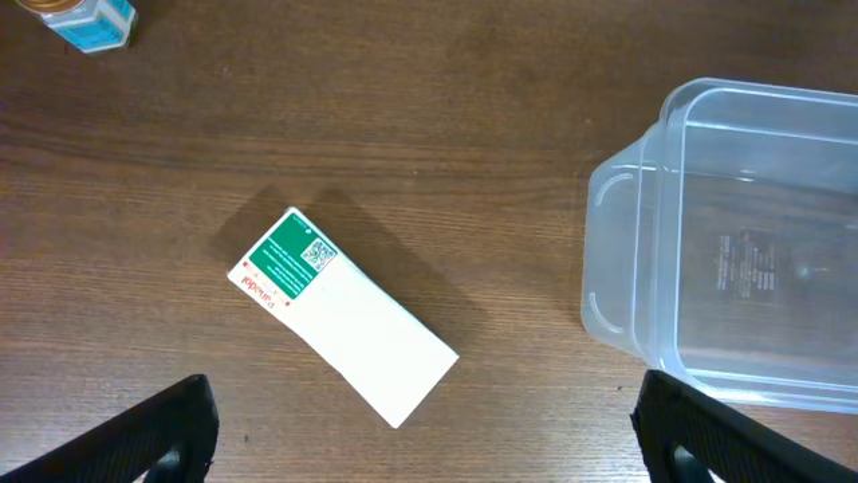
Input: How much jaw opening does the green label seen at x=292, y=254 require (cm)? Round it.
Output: approximately 3 centimeters
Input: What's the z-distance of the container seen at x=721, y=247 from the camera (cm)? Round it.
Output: approximately 28 centimeters
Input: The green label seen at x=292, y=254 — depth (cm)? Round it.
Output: approximately 23 centimeters
